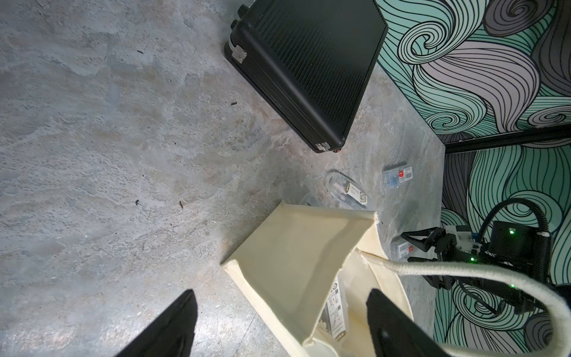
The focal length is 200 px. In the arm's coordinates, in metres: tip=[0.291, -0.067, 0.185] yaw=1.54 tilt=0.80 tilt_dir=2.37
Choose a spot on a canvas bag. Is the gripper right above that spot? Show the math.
Canvas bag: at (284, 265)
Going straight down, the gripper lands at: (196, 238)
Error right in the image ≈ 0.065 m
Error up in the image ≈ -0.018 m
Image right, in the arm's axes = (cos(yaw), sin(yaw)) = (cos(1.54), sin(1.54)) = (0.031, 1.000)
Image up, in the arm's axes = (-sin(yaw), cos(yaw)) = (-1.000, 0.031)
Move = error right × image right + error up × image up = 0.065 × (0.031, 1.000) + (-0.018) × (-1.000, 0.031) = (0.020, 0.064) m
Goal = tip + move = (0.291, -0.067) + (0.020, 0.064) = (0.311, -0.003) m
Distance to move = √(0.020² + 0.064²) = 0.067 m
Lined up (within 0.02 m)? 0.067 ≥ 0.02, so no
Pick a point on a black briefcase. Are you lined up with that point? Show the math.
Black briefcase: at (302, 47)
Going straight down, the gripper lands at: (196, 238)
Error right in the image ≈ 0.115 m
Error up in the image ≈ 0.239 m
Image right, in the arm's axes = (cos(yaw), sin(yaw)) = (cos(1.54), sin(1.54)) = (0.031, 1.000)
Image up, in the arm's axes = (-sin(yaw), cos(yaw)) = (-1.000, 0.031)
Move = error right × image right + error up × image up = 0.115 × (0.031, 1.000) + 0.239 × (-1.000, 0.031) = (-0.235, 0.122) m
Goal = tip + move = (0.291, -0.067) + (-0.235, 0.122) = (0.056, 0.055) m
Distance to move = √((-0.235)² + 0.122²) = 0.265 m
Lined up (within 0.02 m)? 0.265 ≥ 0.02, so no
